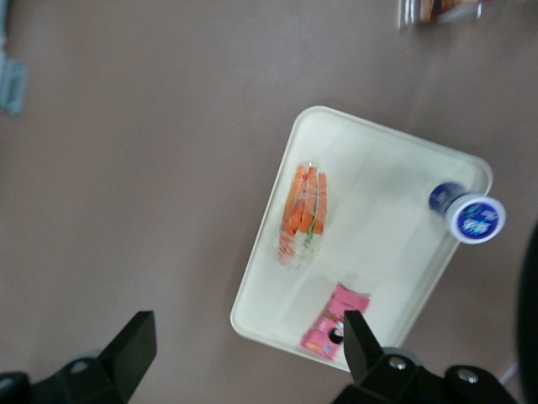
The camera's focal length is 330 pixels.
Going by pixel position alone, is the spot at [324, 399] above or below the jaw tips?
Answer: below
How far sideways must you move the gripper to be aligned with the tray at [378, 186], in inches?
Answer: 6.0 inches right
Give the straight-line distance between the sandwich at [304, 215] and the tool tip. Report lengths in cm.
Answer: 23.5 centimeters
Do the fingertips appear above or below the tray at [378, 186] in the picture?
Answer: below
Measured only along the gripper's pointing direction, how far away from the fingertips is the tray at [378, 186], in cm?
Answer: 29.4 centimeters
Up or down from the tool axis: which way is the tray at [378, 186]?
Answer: up
